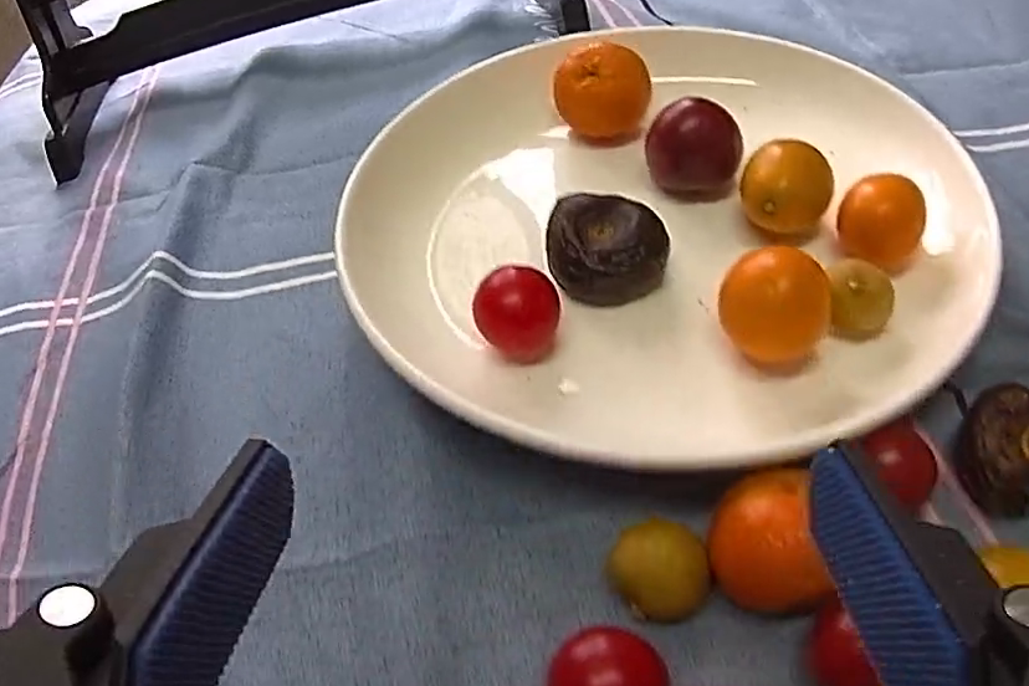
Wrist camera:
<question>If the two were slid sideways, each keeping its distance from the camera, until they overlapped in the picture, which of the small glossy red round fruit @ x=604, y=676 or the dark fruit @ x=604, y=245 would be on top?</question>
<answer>the small glossy red round fruit</answer>
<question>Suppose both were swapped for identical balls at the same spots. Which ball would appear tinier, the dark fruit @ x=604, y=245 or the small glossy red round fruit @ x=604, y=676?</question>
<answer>the dark fruit</answer>
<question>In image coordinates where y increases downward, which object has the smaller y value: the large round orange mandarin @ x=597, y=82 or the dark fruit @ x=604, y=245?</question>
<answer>the large round orange mandarin</answer>
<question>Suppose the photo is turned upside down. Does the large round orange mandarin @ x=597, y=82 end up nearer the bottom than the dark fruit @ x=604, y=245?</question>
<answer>yes</answer>
